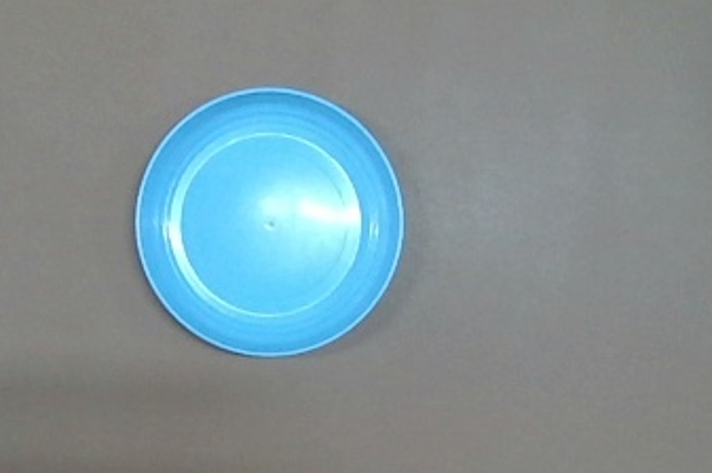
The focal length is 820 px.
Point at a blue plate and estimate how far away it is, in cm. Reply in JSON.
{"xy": [271, 224], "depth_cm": 62.3}
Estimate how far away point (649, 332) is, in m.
0.630
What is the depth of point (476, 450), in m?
0.639
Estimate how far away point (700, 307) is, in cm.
62.8
